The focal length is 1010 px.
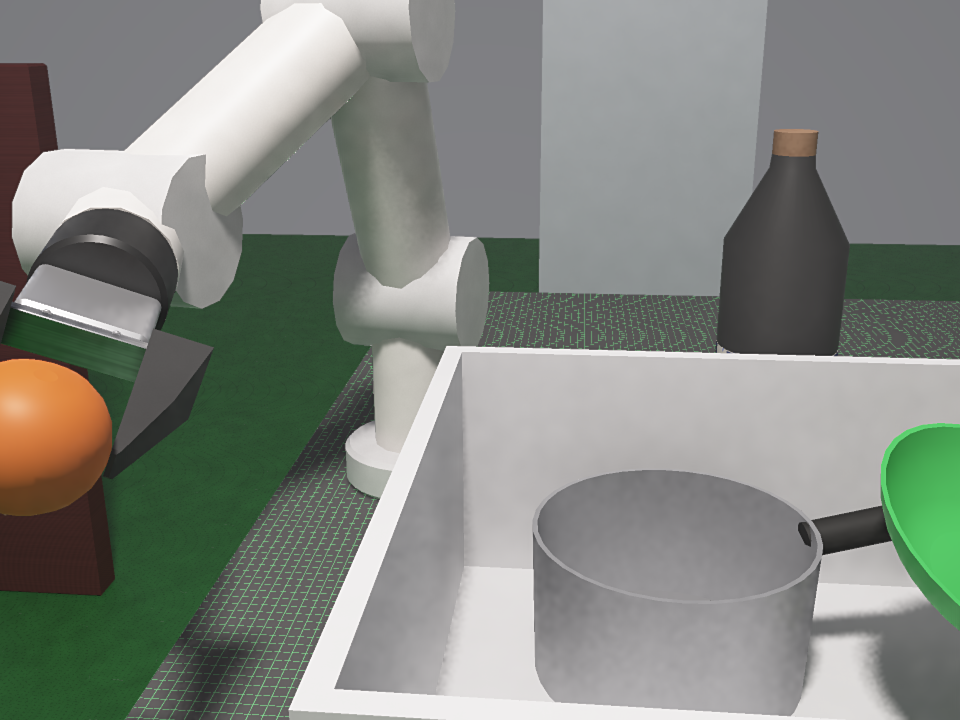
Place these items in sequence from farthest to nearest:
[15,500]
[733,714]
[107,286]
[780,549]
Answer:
[780,549] > [107,286] > [15,500] > [733,714]

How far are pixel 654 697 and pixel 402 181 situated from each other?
0.406m

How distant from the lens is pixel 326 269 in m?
4.469

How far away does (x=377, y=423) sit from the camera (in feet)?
2.889

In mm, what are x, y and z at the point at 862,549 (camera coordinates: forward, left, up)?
(716, -270, -134)

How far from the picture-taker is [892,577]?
72.0 centimetres

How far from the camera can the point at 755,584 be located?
0.671 meters

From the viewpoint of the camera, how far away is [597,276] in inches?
103.56

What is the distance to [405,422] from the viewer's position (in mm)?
859

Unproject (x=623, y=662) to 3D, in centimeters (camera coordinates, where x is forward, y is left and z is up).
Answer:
(55.0, -7.8, -16.4)

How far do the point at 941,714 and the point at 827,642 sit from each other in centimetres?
8.4

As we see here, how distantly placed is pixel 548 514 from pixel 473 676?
4.32 inches

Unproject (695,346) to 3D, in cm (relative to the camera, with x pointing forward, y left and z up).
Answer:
(127.0, -27.0, 1.7)

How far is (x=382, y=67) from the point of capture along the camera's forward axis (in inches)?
26.94

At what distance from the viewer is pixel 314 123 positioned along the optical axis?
2.234 ft

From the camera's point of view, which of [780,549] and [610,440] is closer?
[780,549]

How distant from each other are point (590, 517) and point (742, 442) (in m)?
0.119

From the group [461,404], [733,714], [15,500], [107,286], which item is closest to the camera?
[733,714]

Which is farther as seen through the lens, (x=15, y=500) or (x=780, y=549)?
(x=780, y=549)

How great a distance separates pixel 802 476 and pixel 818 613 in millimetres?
93

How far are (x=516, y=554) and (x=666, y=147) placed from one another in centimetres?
193.9

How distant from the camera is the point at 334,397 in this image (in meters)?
2.933
